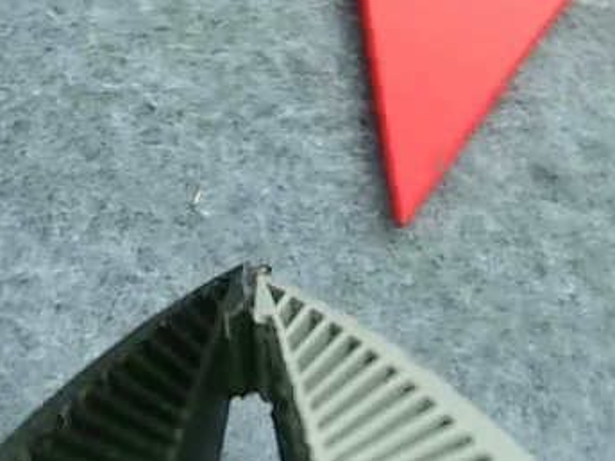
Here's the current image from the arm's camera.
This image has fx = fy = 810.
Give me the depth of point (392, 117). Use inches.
about 6.2 in

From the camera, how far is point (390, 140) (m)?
about 0.156 m

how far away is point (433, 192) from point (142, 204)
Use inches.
about 2.4 in

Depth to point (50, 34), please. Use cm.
about 16.8 cm

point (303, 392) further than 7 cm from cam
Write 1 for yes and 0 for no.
1

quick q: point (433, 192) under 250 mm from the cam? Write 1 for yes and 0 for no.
1

